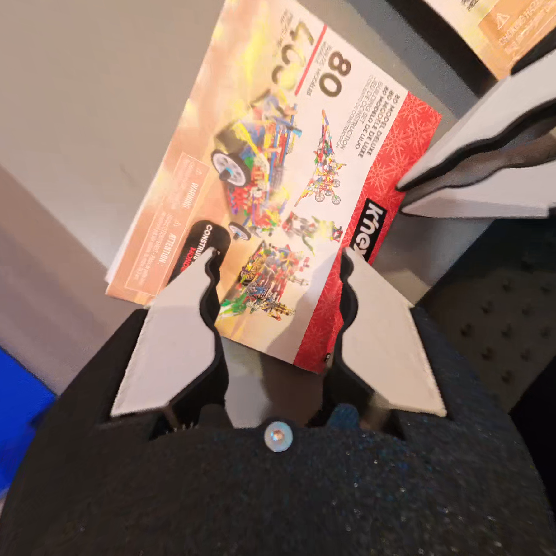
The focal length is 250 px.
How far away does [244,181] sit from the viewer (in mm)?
156

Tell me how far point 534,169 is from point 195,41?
19.0 cm

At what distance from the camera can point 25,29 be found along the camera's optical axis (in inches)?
5.33

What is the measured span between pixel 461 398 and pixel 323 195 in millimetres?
133

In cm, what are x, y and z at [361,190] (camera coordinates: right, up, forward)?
(5.6, 5.9, 16.7)

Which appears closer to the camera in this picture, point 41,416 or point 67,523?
point 67,523

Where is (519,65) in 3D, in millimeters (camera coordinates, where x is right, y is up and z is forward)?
(105, 92, 106)

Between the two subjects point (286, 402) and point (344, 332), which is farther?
point (286, 402)

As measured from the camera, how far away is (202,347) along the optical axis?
76 millimetres

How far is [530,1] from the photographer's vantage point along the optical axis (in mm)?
139

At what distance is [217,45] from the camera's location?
0.492 ft

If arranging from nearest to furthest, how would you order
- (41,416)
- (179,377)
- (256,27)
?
(179,377)
(41,416)
(256,27)

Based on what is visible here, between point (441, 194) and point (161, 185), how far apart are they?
0.16 metres

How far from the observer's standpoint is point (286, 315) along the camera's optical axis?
164mm

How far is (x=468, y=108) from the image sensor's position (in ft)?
0.58

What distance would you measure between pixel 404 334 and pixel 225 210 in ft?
0.40

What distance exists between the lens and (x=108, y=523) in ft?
0.14

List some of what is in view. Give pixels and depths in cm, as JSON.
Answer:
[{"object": "glossy instruction booklet", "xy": [275, 177], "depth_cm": 15.9}, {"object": "grey table", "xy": [65, 90], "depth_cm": 14.0}]
